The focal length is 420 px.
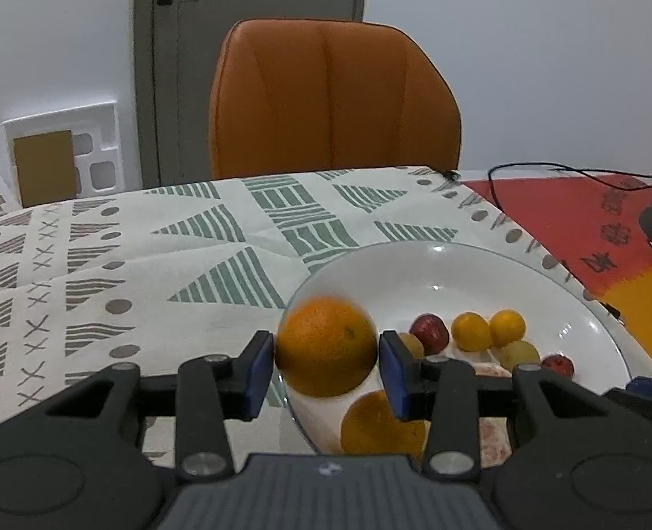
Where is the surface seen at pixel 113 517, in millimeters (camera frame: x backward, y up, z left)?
(-46, -36, 29)

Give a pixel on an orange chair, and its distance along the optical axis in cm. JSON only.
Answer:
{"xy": [332, 100], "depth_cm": 70.1}

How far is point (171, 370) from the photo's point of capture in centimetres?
22.3

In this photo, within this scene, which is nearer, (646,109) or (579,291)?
(579,291)

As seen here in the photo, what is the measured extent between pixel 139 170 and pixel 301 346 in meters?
1.593

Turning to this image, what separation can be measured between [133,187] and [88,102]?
385 millimetres

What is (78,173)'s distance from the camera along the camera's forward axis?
1.372 metres

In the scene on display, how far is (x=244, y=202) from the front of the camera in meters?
0.394

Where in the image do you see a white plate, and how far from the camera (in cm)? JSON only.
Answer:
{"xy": [446, 270], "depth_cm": 28.5}

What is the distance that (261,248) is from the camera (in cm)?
33.0

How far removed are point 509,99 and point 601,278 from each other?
0.767m

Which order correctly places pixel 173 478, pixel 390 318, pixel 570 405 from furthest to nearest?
pixel 390 318 → pixel 570 405 → pixel 173 478

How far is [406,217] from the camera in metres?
0.390

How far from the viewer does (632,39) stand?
57.9 centimetres

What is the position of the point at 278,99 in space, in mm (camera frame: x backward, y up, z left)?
(-620, 256, 75)

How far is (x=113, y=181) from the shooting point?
145.1cm

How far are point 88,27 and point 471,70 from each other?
1.271 meters

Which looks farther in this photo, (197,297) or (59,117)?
(59,117)

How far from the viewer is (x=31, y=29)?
3.374ft
